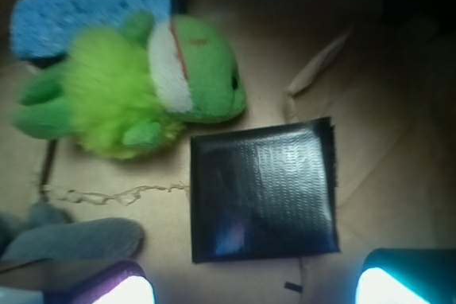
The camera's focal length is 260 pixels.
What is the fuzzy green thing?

It is a green plush toy animal.

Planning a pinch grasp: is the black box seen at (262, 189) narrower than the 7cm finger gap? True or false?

true

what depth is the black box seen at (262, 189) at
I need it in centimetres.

8.0cm

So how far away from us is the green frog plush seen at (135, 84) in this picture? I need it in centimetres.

8.1cm

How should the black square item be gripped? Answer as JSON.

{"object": "black square item", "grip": "opposite edges", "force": "gentle"}

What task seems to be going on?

Picking up assorted small items

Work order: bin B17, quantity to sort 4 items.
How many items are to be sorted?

The work order says 4 items are to be sorted.

